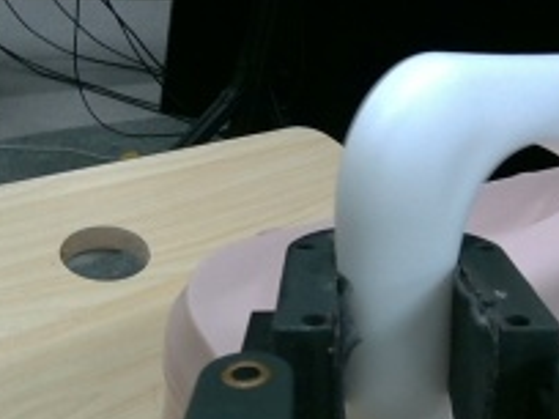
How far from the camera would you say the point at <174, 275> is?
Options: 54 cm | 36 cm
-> 36 cm
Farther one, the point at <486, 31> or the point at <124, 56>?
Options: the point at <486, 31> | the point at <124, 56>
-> the point at <124, 56>
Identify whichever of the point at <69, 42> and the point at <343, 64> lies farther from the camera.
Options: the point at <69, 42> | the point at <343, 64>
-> the point at <69, 42>
